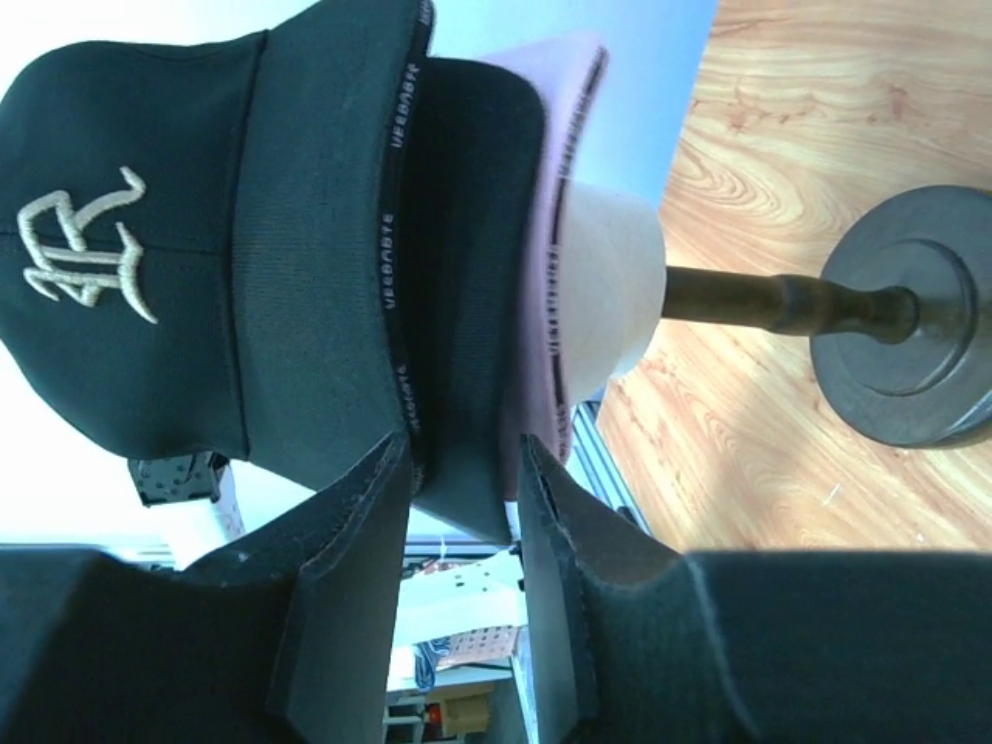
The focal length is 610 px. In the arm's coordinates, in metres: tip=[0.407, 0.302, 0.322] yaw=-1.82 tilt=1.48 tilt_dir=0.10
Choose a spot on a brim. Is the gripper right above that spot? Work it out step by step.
Brim: at (318, 380)
Where the gripper would land: (478, 447)
Gap right in the image ≈ -0.024 m
Gap up in the image ≈ 0.022 m
Image right, in the arm's axes = (cos(yaw), sin(yaw)) = (cos(-1.82), sin(-1.82)) = (-0.247, -0.969)
Image up, in the arm's axes = (-sin(yaw), cos(yaw)) = (0.969, -0.247)
Move = gap right · image right + gap up · image up = -0.024 · (-0.247, -0.969) + 0.022 · (0.969, -0.247) = (0.027, 0.018) m
New position = tip + move = (0.407, 0.302) + (0.027, 0.018) = (0.434, 0.320) m
Length of the move = √(0.027² + 0.018²) = 0.032 m
Lined up (within 0.02 m)? 0.032 ≥ 0.02, so no
